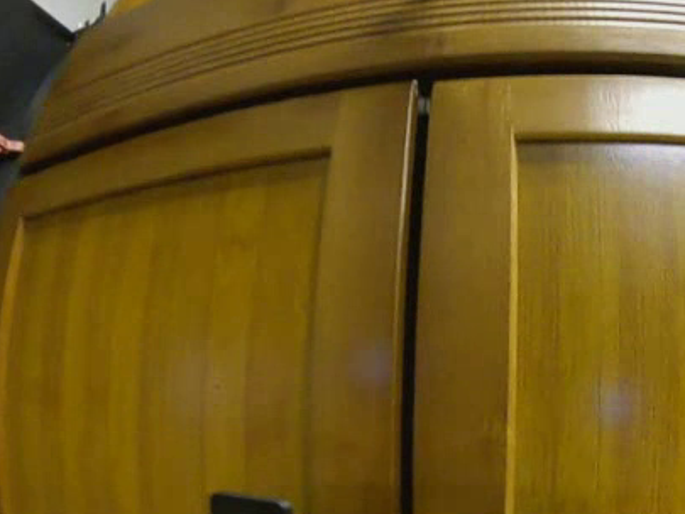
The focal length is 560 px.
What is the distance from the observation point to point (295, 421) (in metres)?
0.21

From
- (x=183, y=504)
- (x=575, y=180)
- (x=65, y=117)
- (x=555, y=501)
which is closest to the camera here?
(x=555, y=501)

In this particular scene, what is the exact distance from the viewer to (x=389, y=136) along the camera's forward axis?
23.4 centimetres

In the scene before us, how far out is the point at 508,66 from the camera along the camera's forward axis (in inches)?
8.90

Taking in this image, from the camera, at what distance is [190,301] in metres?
0.25

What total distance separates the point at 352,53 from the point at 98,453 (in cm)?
25.7

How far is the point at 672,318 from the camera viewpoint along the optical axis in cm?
16.3

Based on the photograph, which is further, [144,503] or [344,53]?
[344,53]

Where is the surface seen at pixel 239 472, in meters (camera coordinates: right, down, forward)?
(-0.048, 0.100, 0.213)

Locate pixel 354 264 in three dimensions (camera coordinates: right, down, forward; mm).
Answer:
(5, 3, 219)

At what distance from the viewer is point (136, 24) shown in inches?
14.05

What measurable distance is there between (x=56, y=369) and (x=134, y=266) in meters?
0.08

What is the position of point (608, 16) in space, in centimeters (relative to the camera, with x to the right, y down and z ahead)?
(11.2, -14.0, 21.6)

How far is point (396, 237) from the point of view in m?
0.21

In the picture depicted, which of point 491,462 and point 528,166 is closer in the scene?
point 491,462

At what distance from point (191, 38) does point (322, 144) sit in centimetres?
15.7

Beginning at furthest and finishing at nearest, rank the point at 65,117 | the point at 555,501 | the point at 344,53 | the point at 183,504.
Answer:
the point at 65,117 → the point at 344,53 → the point at 183,504 → the point at 555,501

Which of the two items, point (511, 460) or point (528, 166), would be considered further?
point (528, 166)

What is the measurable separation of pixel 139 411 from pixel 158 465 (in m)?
0.03

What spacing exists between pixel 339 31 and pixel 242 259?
5.66 inches

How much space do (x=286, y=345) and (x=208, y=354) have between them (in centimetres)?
4.0

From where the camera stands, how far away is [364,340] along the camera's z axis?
0.21 meters

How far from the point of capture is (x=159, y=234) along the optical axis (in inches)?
10.53
